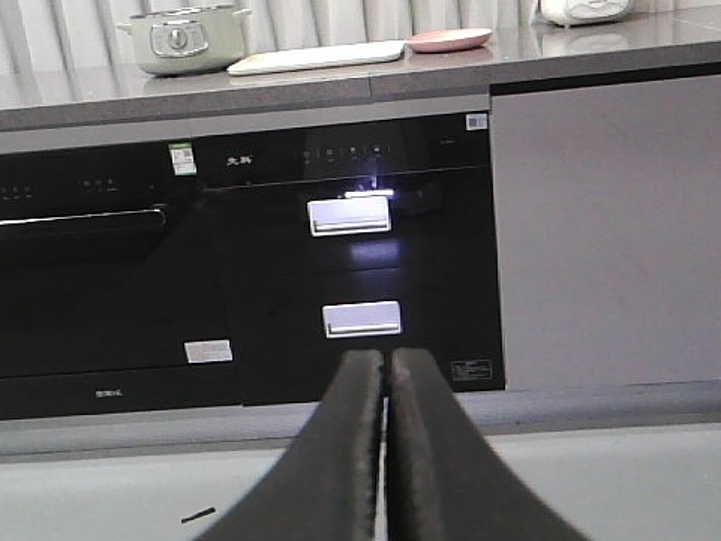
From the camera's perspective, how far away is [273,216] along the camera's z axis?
1496 millimetres

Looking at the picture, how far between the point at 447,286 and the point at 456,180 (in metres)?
0.230

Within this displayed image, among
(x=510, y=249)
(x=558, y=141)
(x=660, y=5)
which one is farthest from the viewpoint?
(x=660, y=5)

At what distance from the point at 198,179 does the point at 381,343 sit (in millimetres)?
513

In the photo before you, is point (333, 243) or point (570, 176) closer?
point (570, 176)

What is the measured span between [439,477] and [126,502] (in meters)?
1.689

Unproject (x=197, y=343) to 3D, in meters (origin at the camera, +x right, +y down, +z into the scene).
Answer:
(-0.353, 0.158, 1.640)

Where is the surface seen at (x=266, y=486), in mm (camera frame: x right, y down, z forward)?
(-10, 23, 81)

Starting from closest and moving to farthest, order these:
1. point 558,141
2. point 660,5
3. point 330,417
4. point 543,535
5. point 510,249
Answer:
point 543,535, point 330,417, point 558,141, point 510,249, point 660,5

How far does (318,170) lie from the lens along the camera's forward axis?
4.714 ft

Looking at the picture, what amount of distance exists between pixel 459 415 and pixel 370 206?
1.372 meters

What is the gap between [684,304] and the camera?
149.8 centimetres

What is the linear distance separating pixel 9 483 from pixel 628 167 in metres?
1.505

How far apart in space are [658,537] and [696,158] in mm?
688

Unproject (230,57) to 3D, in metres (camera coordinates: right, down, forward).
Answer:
(-0.305, -0.499, 1.724)

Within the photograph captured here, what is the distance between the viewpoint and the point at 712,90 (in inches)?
51.89

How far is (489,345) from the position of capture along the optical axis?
1.566 meters

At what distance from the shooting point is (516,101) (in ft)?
4.440

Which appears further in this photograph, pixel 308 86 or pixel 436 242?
pixel 436 242

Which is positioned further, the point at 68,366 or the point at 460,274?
the point at 68,366

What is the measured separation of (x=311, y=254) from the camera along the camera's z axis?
152.8 cm

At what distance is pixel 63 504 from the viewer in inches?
65.06

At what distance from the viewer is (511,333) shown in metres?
1.546
